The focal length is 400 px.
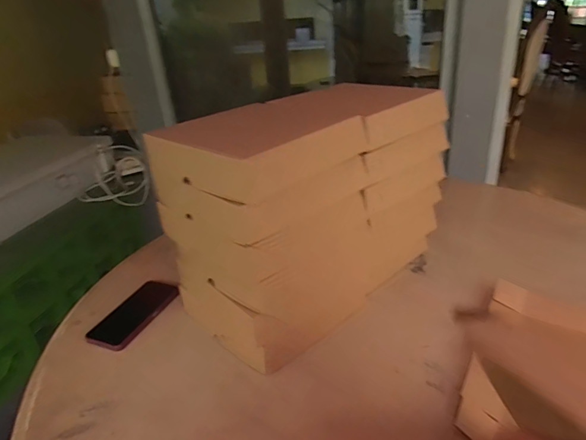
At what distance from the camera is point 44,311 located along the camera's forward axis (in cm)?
153.8

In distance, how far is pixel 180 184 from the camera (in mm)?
531

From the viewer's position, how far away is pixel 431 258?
837 mm

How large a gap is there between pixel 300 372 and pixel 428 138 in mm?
433

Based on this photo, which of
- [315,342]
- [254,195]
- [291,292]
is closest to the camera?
[254,195]

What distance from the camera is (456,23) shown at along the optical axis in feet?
5.35

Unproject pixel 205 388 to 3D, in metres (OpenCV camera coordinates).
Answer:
(-0.124, 0.238, 0.567)

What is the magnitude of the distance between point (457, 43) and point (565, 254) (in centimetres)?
114.9

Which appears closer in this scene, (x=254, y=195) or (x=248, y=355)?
(x=254, y=195)

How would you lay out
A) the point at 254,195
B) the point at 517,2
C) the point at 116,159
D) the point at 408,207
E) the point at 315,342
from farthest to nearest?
the point at 116,159 > the point at 517,2 > the point at 408,207 > the point at 315,342 > the point at 254,195

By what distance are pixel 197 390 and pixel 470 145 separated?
1554 millimetres

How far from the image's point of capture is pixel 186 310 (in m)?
0.70

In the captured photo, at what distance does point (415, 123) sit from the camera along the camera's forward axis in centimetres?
65.2

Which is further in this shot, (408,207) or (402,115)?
(408,207)

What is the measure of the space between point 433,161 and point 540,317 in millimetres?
302

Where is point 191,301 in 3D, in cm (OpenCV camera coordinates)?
(-17.1, 13.8, 67.6)

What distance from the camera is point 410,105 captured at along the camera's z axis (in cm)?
64.3

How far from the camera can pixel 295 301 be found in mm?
570

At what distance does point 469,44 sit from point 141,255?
149.0 centimetres

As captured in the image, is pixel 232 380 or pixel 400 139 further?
pixel 400 139

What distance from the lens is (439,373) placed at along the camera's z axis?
55.8 centimetres

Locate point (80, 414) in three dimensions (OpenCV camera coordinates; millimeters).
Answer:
(-287, 263, 542)

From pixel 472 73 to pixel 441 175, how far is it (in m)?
1.11
